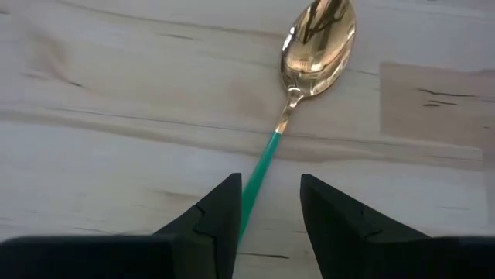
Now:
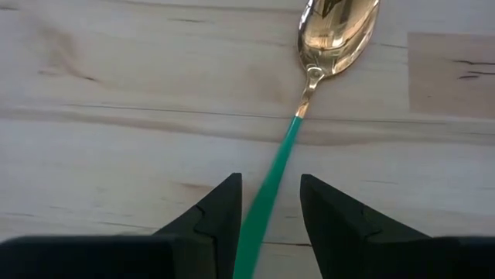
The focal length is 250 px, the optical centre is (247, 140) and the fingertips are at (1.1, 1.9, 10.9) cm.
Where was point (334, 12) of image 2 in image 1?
[314, 40]
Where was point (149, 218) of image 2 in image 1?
[130, 225]
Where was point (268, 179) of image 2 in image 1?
[246, 190]
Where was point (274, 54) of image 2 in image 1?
[257, 74]
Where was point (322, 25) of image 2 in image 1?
[302, 51]
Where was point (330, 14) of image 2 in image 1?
[310, 41]
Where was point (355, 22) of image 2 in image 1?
[332, 50]
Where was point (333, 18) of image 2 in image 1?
[313, 46]
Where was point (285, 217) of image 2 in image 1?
[261, 229]
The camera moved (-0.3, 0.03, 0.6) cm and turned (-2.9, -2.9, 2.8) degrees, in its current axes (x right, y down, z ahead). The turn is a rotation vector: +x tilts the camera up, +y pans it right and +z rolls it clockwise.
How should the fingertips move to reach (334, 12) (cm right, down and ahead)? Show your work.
In image 1: (314, 40)
Lens distortion: small
Without the rotation = (314, 40) rotated by (2.9, 2.9, -2.8) degrees = (324, 20)
Disparity in x = 324 − 334 = -10 px
Pixels from centre = 324 − 247 = 77 px
Depth = (focal length × move right − pixels from centre × move ahead) ÷ disparity = (250 × (-0.3) − 77 × 0.6) ÷ (-10) = (-75 − 46.2) ÷ (-10) = -121.2 ÷ (-10) = 12.1 cm
Right of the camera = (x − centre x) × depth ÷ focal length = (334 − 247) × 12.1 ÷ 250 = 4.2 cm
Down from the camera = (y − centre y) × depth ÷ focal length = (12 − 140) × 12.1 ÷ 250 = -6.2 cm
From the fingertips = (right, down, depth) − fingertips = (4.2, -6.2, 12.1) − (1.1, 1.9, 10.9) = (3.1, -8.1, 1.2) cm
Would closing now pinch that exact spot? no
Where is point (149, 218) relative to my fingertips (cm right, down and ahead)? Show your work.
In image 1: (130, 225)
Lens distortion: small
Without the rotation = (130, 225) rotated by (2.9, 2.9, -2.8) degrees = (151, 215)
Disparity in y = 215 − 218 = -3 px, too small to triangulate
Estimated depth ≈ 12.0 cm
Right of the camera = (x − centre x) × depth ÷ focal length = (149 − 247) × 12.0 ÷ 250 = -4.7 cm
Down from the camera = (y − centre y) × depth ÷ focal length = (218 − 140) × 12.0 ÷ 250 = 3.7 cm
From the fingertips = (right, down, depth) − fingertips = (-4.7, 3.7, 12.0) − (1.1, 1.9, 10.9) = (-5.8, 1.8, 1.1) cm
Would closing now pinch that exact spot? no
